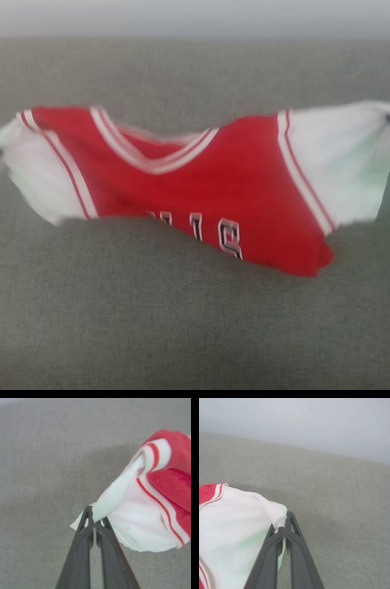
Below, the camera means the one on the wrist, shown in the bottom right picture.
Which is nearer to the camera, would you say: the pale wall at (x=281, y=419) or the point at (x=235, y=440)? It's the point at (x=235, y=440).
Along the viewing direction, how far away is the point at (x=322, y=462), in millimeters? Maybe 297 mm.
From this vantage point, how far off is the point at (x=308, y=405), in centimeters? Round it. 35 cm or so.
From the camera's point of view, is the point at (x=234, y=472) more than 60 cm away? No.
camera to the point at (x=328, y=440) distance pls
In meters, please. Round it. I'd say 0.44 m.
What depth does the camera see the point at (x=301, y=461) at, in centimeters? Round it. About 29 cm from the camera.
